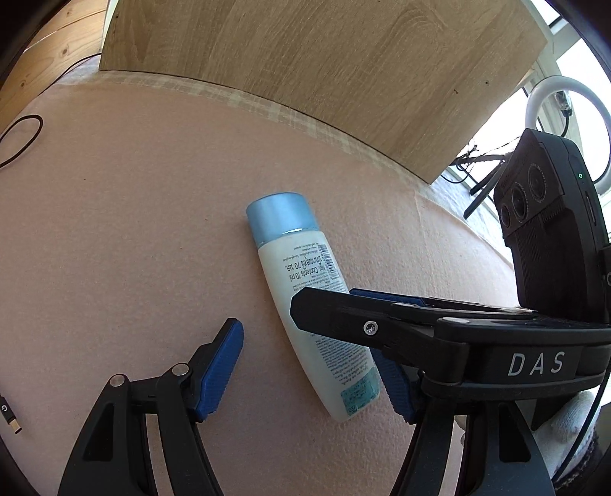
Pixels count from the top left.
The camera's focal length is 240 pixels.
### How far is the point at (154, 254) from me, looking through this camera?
It's 116 millimetres away.

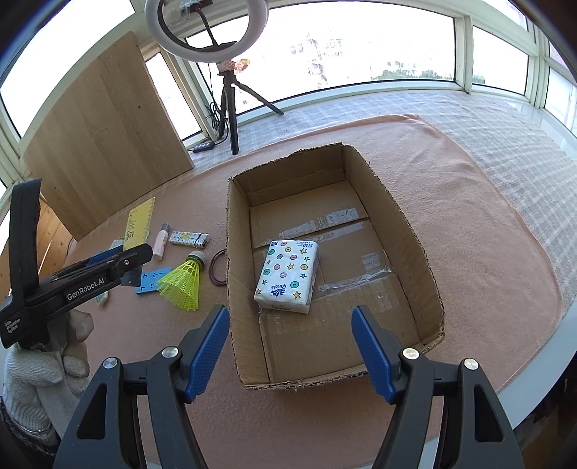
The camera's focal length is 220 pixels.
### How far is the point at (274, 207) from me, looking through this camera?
It's 316 millimetres away.

